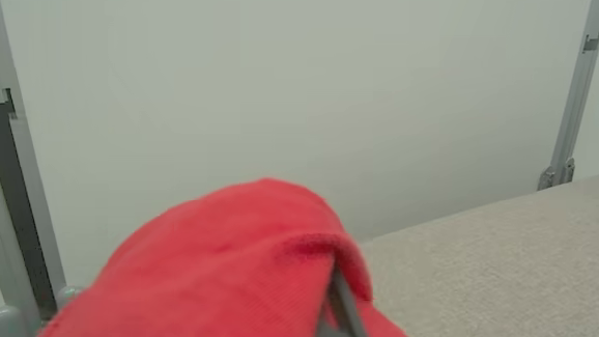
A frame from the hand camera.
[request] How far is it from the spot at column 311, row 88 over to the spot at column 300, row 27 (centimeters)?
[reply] 8.6cm
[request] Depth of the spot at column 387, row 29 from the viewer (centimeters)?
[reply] 78.4cm
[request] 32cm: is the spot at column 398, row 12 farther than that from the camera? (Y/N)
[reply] Y
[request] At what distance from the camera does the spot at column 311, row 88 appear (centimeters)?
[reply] 74.8cm
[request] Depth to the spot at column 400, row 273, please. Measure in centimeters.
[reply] 45.8cm
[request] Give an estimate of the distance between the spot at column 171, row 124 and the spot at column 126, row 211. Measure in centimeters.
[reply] 12.7cm
